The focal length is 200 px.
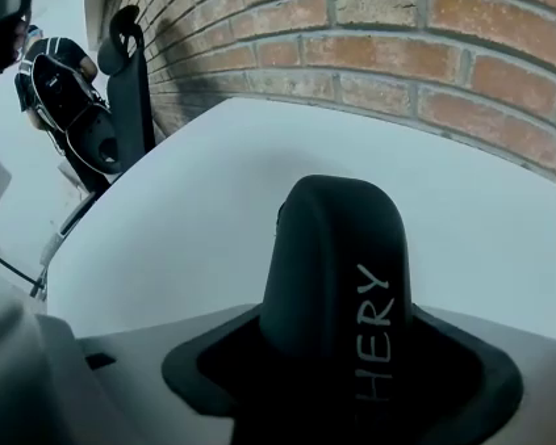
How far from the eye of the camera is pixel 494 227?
0.118 metres

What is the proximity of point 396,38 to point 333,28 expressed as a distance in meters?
0.094

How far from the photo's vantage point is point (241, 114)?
0.400 m

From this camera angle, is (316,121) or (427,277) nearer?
(427,277)

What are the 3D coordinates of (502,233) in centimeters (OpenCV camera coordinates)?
(20.8, 1.4, 11.2)

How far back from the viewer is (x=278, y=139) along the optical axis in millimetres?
299

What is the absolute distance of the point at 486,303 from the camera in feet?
0.312

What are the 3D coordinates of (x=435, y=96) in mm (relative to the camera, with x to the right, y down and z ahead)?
(188, -162, 169)

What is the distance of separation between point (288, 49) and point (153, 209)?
0.335 meters

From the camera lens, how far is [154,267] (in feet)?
0.742

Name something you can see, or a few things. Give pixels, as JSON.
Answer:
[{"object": "hard-shell glasses case", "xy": [331, 255]}]

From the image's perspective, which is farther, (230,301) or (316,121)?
(316,121)

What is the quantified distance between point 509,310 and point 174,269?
0.318m

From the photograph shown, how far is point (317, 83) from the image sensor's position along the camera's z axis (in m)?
0.291

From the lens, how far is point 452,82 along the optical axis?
0.141 m

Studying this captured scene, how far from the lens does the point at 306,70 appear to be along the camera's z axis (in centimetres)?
28.5

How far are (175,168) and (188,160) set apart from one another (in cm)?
2.7

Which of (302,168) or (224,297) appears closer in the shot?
(224,297)
